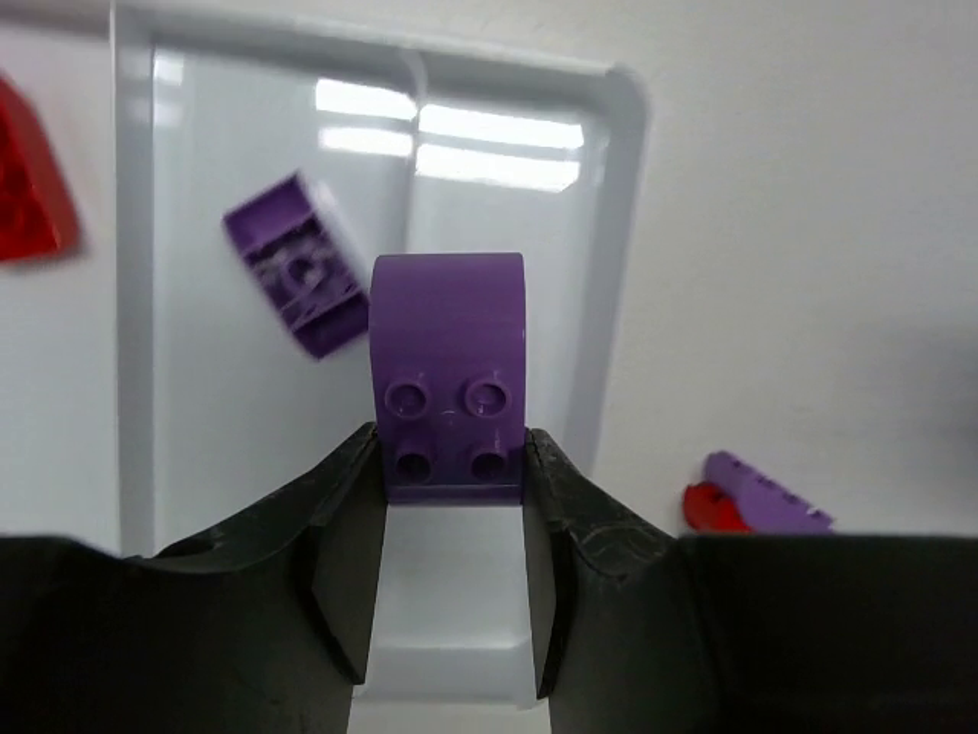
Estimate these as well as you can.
1. Which direction would be a mistaken instruction for sliding from the red lego @ (38, 220) over to the purple lego @ (446, 312) in this image, right or left?
left
2. If the red lego @ (38, 220) and the purple lego @ (446, 312) were swept rightward together in the camera's view, which of the red lego @ (38, 220) or the purple lego @ (446, 312) would be at the back, liable to be bumped from behind?
the red lego
3. If the only one of the red lego @ (38, 220) and the purple lego @ (446, 312) left unmoved is the one nearest the lens, is the purple lego @ (446, 312) left unmoved?
yes
4. Starting from the middle of the photo, should the arm slide right or left to touch the purple brick @ (769, 508)?
right
